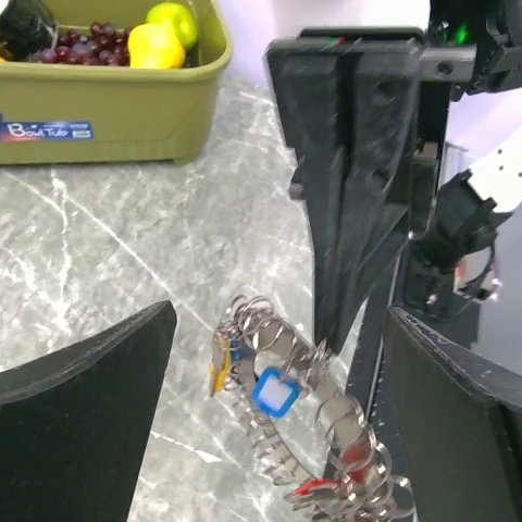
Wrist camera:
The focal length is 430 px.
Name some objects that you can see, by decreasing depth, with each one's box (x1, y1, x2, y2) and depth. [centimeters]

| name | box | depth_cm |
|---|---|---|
| red grape bunch | [37, 23, 132, 66] | 61.3 |
| green apple | [146, 2, 199, 52] | 60.5 |
| yellow pear | [127, 24, 186, 69] | 55.0 |

